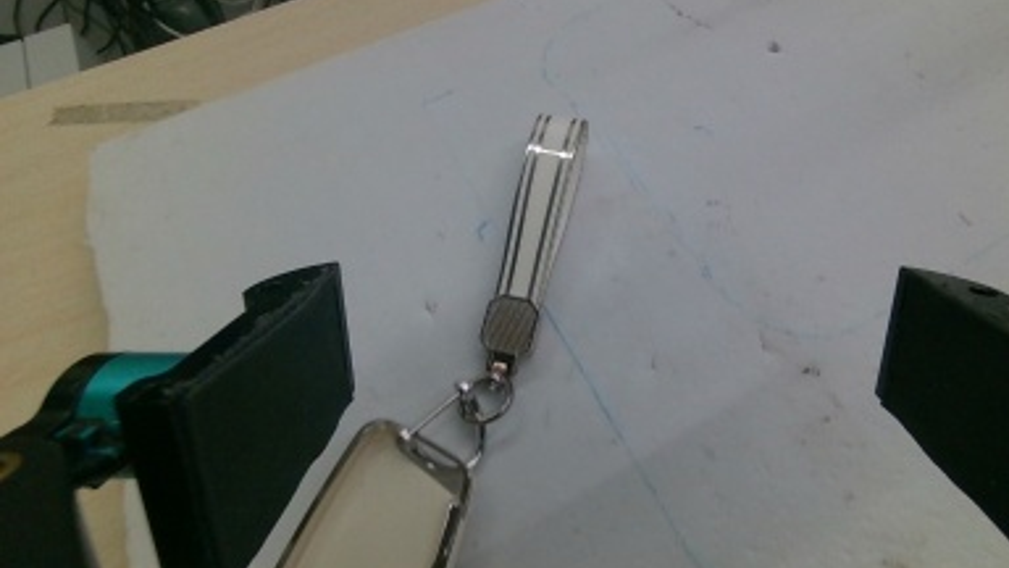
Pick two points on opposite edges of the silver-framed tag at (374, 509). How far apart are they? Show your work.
True size ≈ 3.7 cm
Opposite edges: (319, 492), (457, 535)
Apparent size = √((457 - 319)² + (535 - 492)²) = 145 px
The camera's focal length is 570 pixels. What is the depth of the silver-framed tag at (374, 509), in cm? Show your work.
Depth = focal length × true size / apparent size = 570 × 3.7 / 145 = 14.5 cm
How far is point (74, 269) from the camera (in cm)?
22.3
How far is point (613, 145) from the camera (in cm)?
21.8
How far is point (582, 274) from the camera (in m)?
0.190
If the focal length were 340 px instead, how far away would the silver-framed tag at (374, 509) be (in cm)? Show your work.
Depth = focal length × true size / apparent size = 340 × 3.7 / 145 = 8.7 cm
